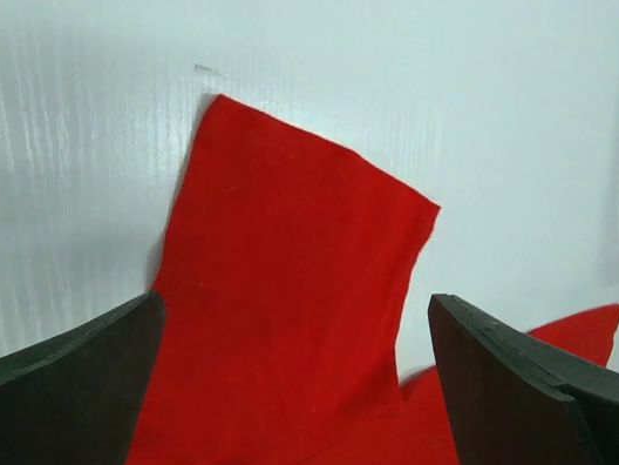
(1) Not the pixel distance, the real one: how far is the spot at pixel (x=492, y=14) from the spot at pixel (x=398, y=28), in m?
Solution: 0.086 meters
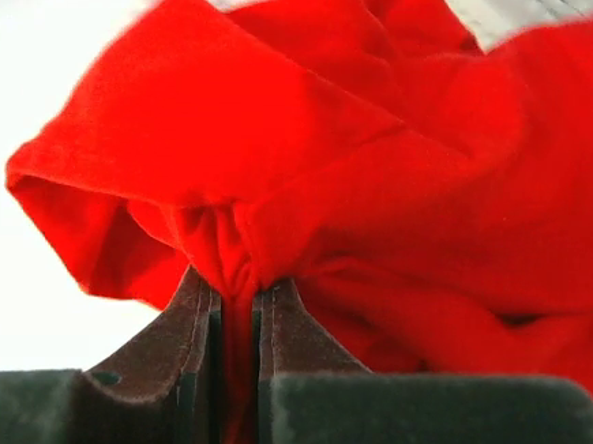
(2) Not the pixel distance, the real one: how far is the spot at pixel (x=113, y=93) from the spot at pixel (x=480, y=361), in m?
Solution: 0.121 meters
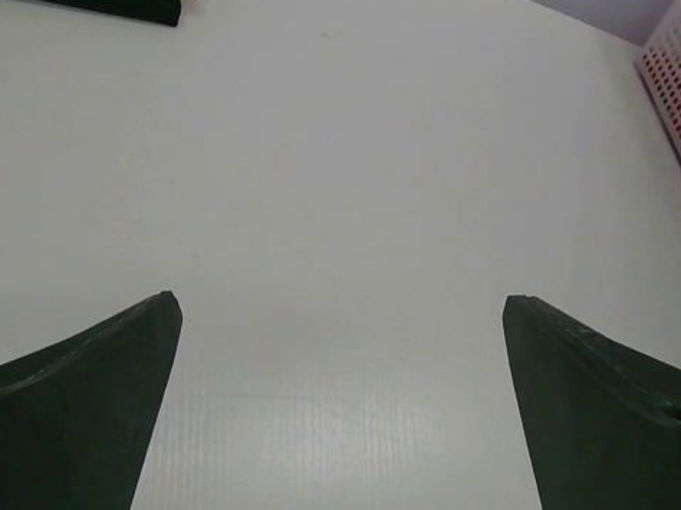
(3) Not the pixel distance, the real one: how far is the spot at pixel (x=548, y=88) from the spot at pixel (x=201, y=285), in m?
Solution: 0.462 meters
